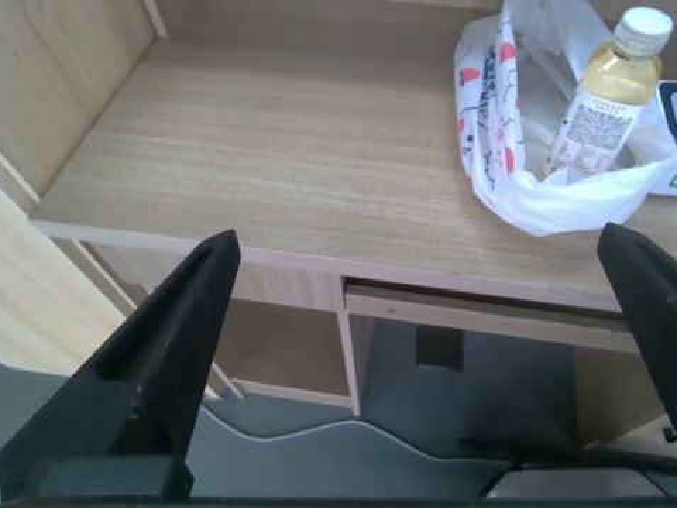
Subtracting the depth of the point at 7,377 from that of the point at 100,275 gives -539 mm.
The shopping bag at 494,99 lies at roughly 459 mm from the camera.
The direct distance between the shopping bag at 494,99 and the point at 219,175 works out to 298 mm.
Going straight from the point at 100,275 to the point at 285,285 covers 258 mm.
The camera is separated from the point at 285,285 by 524 mm.
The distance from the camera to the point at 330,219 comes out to 466 mm.
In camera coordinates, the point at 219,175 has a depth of 501 mm.
